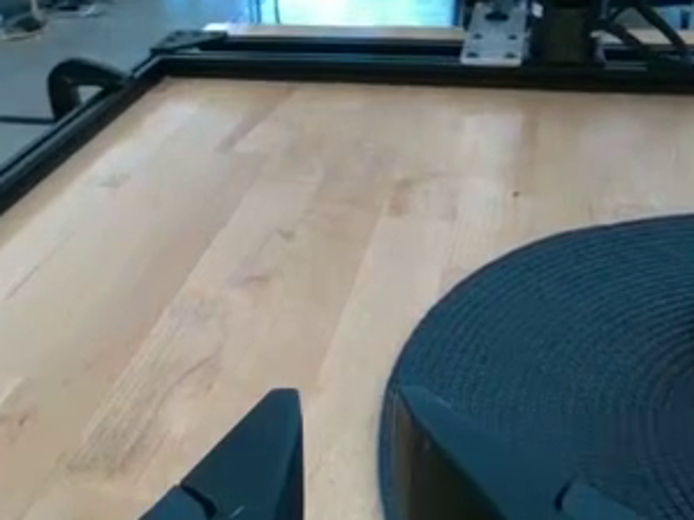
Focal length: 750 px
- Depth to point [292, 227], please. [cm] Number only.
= 47.5
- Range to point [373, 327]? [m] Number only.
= 0.389
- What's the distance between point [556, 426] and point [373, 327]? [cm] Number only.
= 10.4
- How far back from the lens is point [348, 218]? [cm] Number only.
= 48.2
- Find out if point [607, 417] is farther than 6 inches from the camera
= Yes
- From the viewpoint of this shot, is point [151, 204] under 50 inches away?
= Yes
